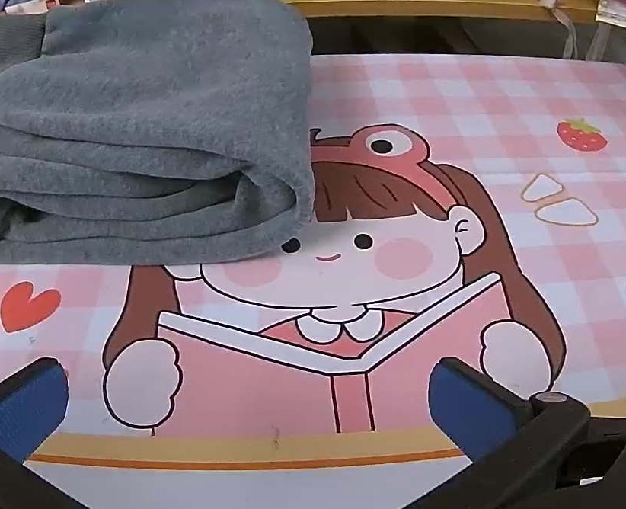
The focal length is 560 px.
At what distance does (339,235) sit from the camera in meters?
0.29

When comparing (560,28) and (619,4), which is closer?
(619,4)

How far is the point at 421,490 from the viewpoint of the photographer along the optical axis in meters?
0.19

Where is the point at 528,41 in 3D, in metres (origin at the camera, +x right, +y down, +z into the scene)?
(0.207, -0.195, 0.481)

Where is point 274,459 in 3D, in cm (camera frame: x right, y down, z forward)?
(-1.3, 7.7, 20.3)

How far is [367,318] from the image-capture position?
250mm

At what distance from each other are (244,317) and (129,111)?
111mm

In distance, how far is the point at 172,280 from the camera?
26.7 cm

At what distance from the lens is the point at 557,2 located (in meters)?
0.43

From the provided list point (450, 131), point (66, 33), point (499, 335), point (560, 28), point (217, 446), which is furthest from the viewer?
point (560, 28)

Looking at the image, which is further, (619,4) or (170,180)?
(619,4)

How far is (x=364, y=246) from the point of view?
0.28m

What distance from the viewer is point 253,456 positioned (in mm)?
204

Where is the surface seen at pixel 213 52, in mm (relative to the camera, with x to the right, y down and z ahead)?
(-54, -112, 299)

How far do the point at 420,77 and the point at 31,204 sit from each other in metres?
0.29

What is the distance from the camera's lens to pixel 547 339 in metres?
0.24

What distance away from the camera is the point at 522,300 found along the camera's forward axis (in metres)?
0.26

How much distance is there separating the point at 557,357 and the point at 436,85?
0.782 ft

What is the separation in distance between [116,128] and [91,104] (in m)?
0.04

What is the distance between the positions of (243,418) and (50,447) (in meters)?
0.08

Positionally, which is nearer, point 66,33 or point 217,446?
point 217,446

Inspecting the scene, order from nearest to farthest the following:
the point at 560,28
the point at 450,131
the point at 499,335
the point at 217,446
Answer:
the point at 217,446
the point at 499,335
the point at 450,131
the point at 560,28

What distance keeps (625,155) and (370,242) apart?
200mm
